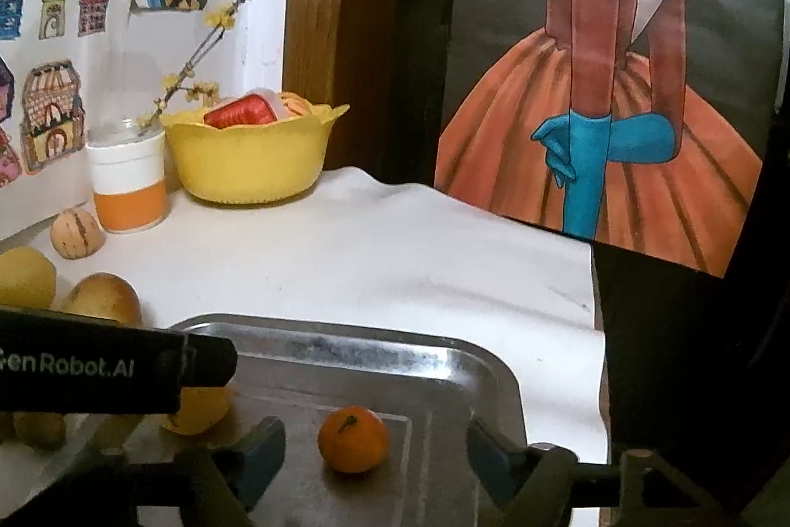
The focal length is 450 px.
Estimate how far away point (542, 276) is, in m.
0.373
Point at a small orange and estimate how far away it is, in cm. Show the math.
Position in the image: (352, 436)
Edges: (322, 456), (384, 424)
Size in pixels = sqrt((384 - 322)**2 + (456 - 424)**2) = 70 px
True size ~ 2.9 cm
Depth = focal length * true size / size in pixels = 450 * 2.9 / 70 = 18.6 cm
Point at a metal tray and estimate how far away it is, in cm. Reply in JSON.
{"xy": [299, 372], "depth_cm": 23.8}
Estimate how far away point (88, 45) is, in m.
0.308
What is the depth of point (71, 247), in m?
0.324
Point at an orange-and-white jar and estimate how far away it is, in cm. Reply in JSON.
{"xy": [127, 167], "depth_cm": 35.0}
